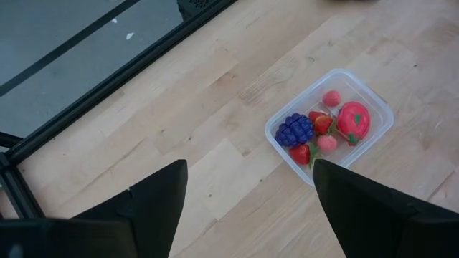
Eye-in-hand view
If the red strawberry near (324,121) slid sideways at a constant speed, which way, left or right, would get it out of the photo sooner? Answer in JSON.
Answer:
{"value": "right"}
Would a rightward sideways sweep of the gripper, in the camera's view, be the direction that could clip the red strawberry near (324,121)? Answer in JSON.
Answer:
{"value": "yes"}
